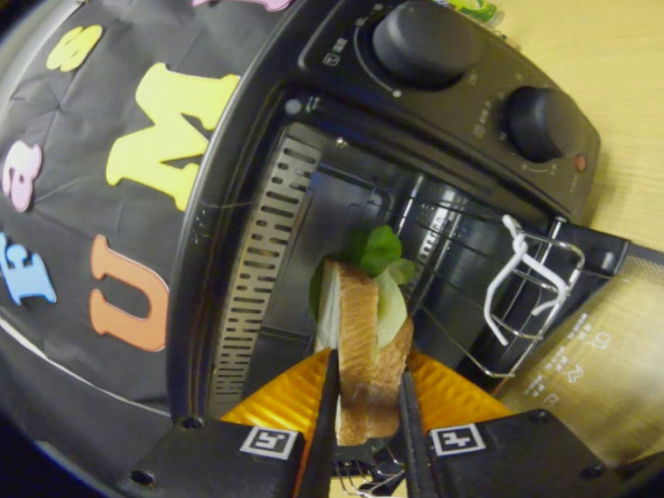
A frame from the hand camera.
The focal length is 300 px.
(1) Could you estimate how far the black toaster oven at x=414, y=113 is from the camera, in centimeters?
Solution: 7.7
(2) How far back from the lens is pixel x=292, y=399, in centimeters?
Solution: 9.5
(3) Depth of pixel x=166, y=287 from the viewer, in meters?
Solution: 0.649
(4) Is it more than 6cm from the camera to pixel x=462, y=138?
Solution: Yes.
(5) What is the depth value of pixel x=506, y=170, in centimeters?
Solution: 9.1
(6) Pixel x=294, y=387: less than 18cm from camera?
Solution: Yes.
